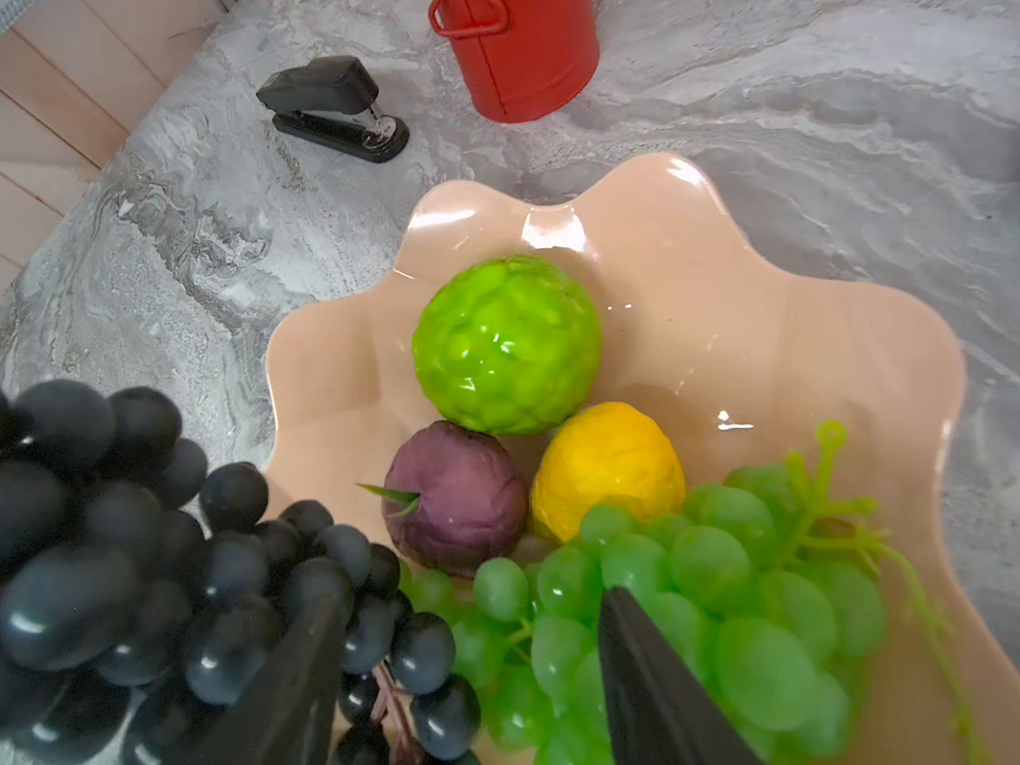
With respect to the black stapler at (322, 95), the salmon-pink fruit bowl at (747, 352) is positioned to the right in the frame.
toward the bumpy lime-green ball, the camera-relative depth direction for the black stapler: closer
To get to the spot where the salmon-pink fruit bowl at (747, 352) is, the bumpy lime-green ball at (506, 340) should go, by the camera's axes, 9.0 centimetres to the right, 0.4 centimetres down and 1.4 centimetres forward.
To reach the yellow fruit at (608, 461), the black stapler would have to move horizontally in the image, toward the right.
